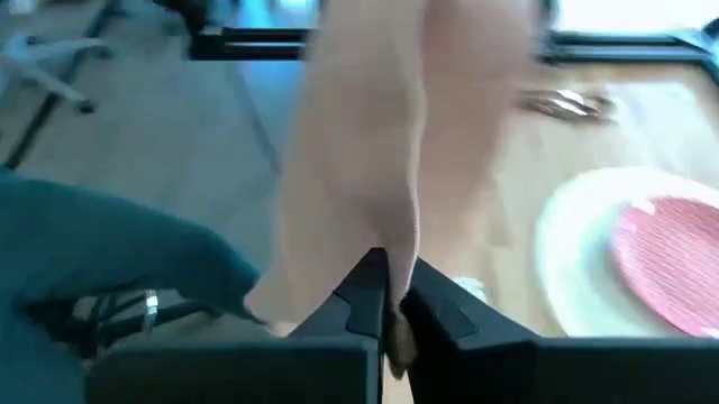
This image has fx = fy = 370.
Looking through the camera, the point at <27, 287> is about 2 feet away.
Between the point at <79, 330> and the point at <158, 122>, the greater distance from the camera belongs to the point at <158, 122>.
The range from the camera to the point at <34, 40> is 7 feet.
